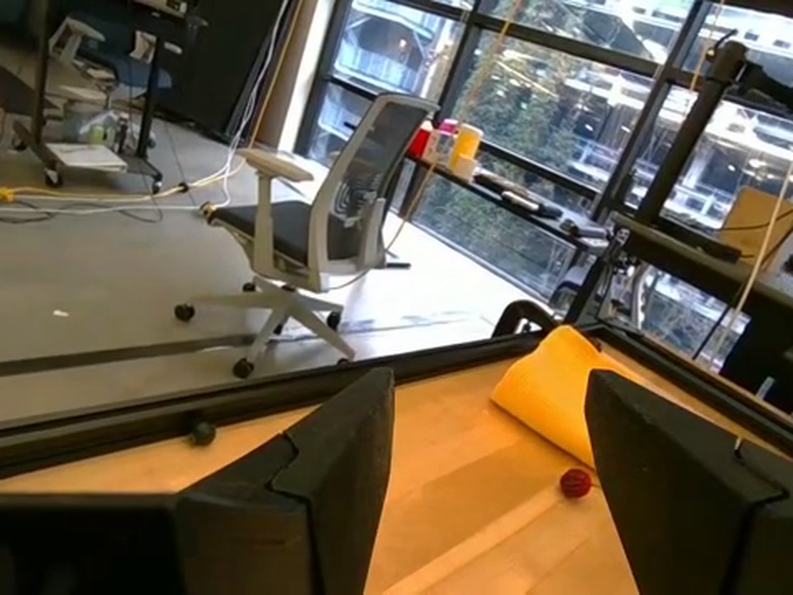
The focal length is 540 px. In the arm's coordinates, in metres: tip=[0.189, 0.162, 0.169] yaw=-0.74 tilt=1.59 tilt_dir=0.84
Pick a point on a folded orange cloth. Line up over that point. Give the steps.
Folded orange cloth: at (559, 389)
Going straight down, the gripper lands: below the picture
Offset right in the picture: about 0.157 m
Offset up in the picture: about 0.344 m
Picture right, in the arm's axes = (cos(yaw), sin(yaw)) = (cos(-0.74), sin(-0.74)) = (0.738, -0.674)
Picture up, in the arm's axes = (-sin(yaw), cos(yaw)) = (0.674, 0.738)
Move = offset right * picture right + offset up * picture up = 0.157 * (0.738, -0.674) + 0.344 * (0.674, 0.738) = (0.348, 0.148) m
Target = tip + move = (0.189, 0.162) + (0.348, 0.148) = (0.537, 0.310) m
Distance to move = sqrt(0.348^2 + 0.148^2) = 0.378 m
Lined up before moving (within 0.02 m)? 0.378 >= 0.02, so no
